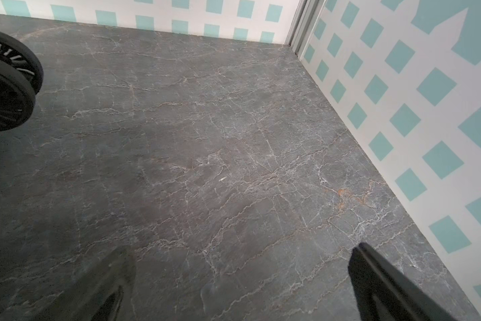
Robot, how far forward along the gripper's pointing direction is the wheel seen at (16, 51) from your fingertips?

14.3 cm

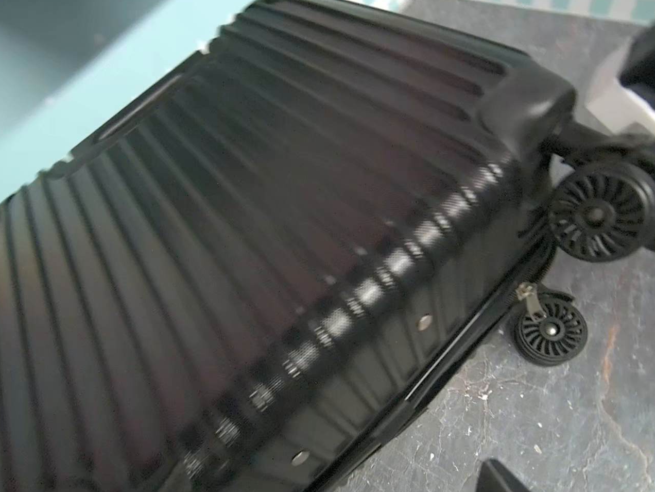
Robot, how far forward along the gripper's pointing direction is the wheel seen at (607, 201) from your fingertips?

11.7 cm

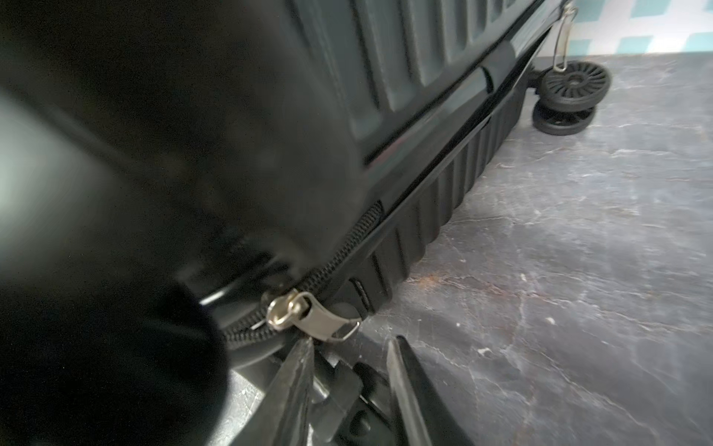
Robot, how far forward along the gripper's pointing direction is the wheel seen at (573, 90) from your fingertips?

21.0 cm

